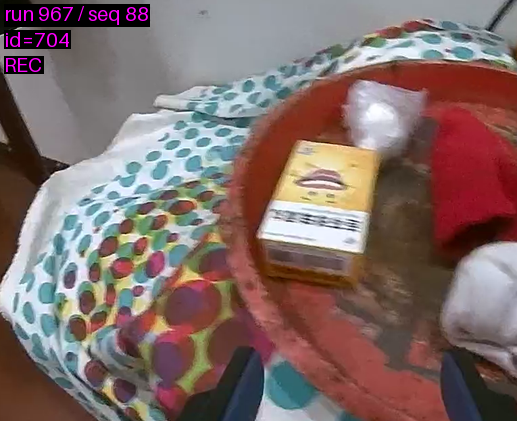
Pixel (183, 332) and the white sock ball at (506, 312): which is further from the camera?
Pixel (183, 332)

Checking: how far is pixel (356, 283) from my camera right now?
Around 8.1 in

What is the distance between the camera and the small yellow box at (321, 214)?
Around 8.2 in

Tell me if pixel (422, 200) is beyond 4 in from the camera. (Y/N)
Y

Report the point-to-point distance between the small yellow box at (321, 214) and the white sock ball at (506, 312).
Around 4.0 in

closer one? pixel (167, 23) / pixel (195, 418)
Pixel (195, 418)

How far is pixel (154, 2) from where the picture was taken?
Around 26.8 in

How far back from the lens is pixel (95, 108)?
Around 39.6 in

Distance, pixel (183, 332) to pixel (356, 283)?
Around 3.7 in

